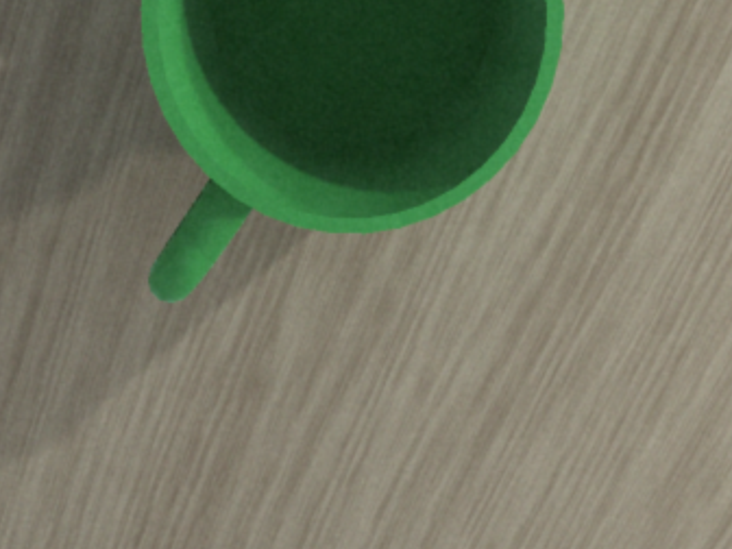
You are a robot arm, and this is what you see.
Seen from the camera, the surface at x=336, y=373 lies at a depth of 12.0 inches.
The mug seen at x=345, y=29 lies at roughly 10.8 inches from the camera.
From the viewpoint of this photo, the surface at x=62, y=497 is 12.4 inches away.
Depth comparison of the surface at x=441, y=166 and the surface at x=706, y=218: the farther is the surface at x=706, y=218.
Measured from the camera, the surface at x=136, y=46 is 11.0 inches away.
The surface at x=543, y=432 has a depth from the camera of 12.2 inches.
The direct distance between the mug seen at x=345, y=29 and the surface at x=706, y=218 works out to 4.2 inches.
